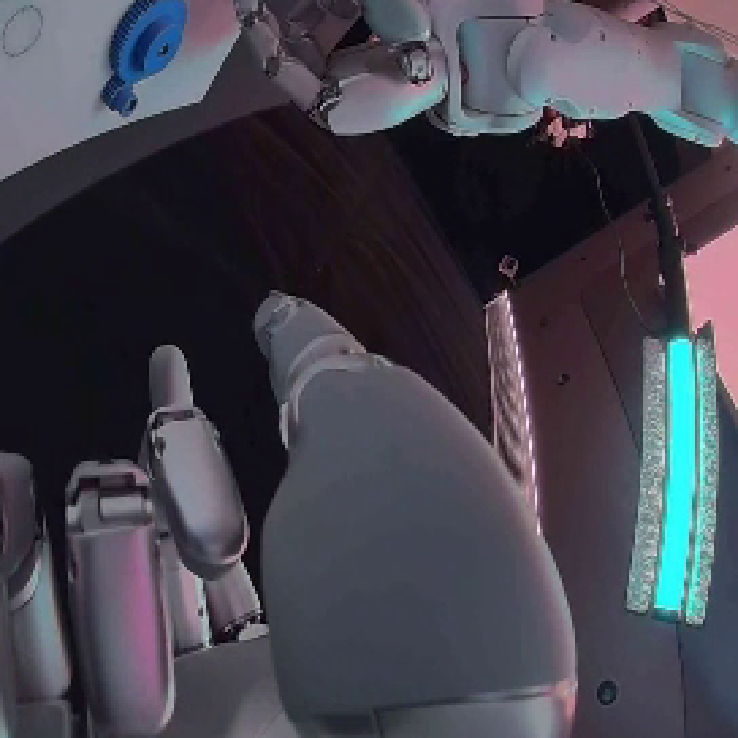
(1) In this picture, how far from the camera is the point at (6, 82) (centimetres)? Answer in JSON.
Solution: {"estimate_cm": 10}
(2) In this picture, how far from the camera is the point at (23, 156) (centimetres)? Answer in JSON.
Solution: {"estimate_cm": 15}
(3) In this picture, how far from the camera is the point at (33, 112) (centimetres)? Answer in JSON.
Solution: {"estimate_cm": 14}
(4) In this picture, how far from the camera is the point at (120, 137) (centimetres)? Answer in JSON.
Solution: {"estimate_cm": 28}
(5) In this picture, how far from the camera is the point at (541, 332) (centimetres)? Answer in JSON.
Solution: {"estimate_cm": 280}
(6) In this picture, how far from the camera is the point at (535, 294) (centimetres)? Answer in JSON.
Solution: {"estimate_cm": 304}
